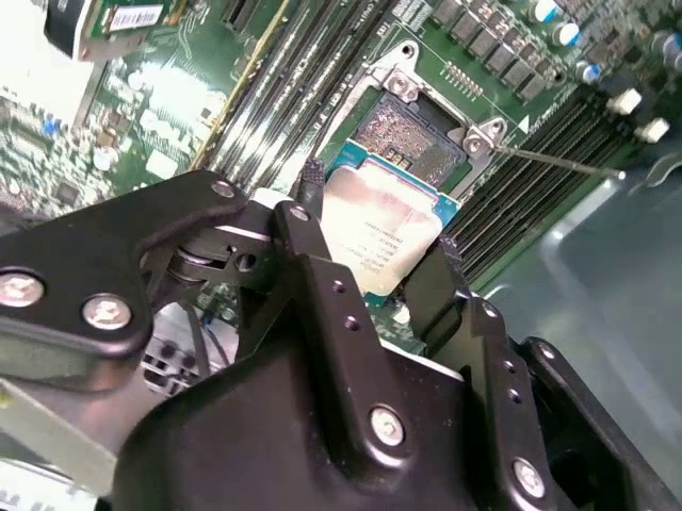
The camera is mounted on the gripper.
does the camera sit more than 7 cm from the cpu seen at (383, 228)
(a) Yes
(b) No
a
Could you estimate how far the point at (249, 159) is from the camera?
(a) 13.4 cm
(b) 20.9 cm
b
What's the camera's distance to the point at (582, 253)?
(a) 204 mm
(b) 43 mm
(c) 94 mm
a
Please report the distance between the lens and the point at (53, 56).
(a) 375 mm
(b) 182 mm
b
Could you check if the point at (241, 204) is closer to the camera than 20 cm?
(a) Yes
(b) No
a
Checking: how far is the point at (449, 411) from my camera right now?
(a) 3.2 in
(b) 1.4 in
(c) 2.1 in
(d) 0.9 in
a
